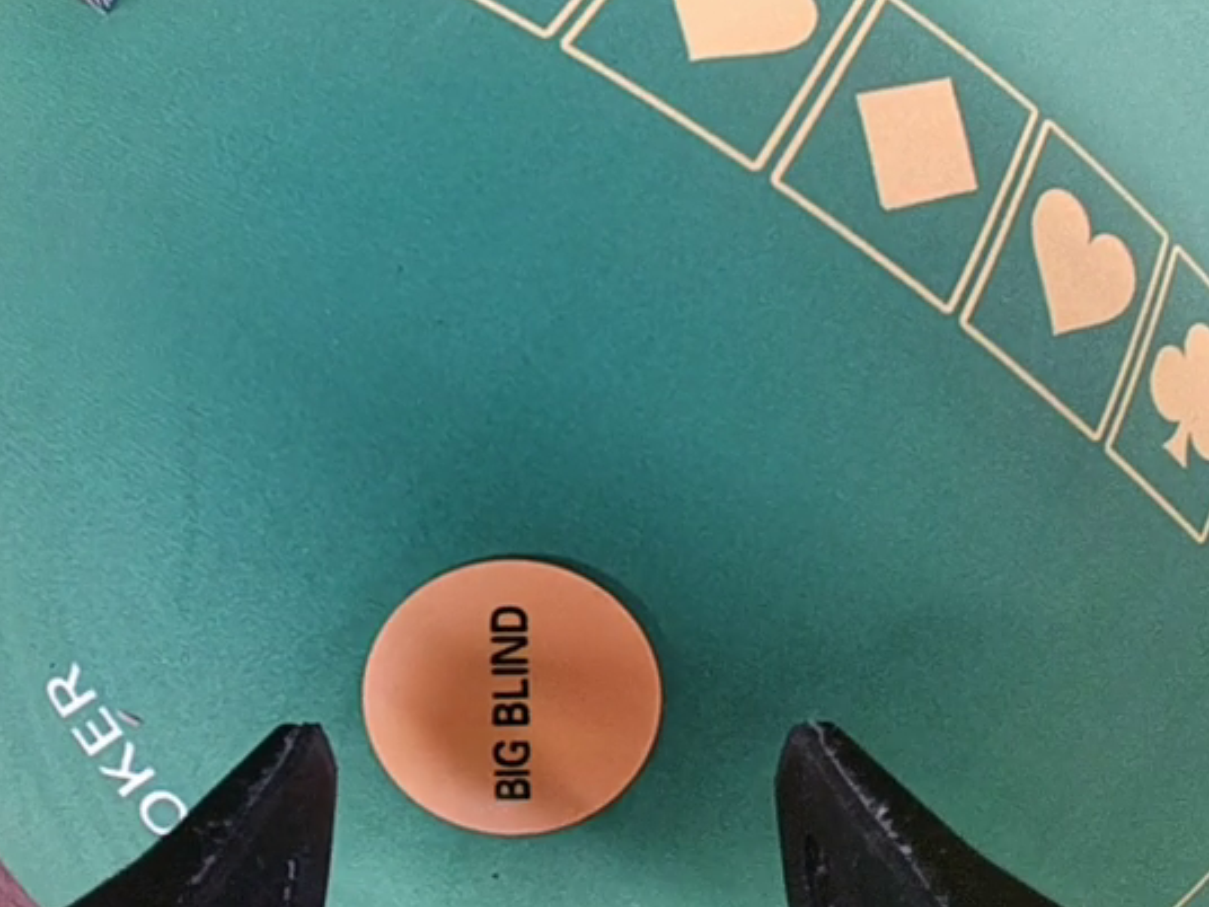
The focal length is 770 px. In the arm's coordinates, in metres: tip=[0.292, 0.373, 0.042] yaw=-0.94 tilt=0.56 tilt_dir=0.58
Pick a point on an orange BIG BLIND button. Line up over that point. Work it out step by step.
Orange BIG BLIND button: at (510, 687)
Going straight down, the gripper lands at: (551, 719)
Error right in the image: about -0.007 m
Error up in the image: about 0.006 m
Image right, in the arm's axes = (cos(yaw), sin(yaw)) = (cos(-0.94), sin(-0.94)) = (0.590, -0.808)
Image up, in the arm's axes = (-sin(yaw), cos(yaw)) = (0.808, 0.590)
Move = error right * image right + error up * image up = -0.007 * (0.590, -0.808) + 0.006 * (0.808, 0.590) = (0.001, 0.009) m
New position = tip + move = (0.292, 0.373) + (0.001, 0.009) = (0.293, 0.382) m
Distance to move = sqrt(0.001^2 + 0.009^2) = 0.009 m
Lined up already (within 0.02 m)? 0.009 < 0.02, so yes
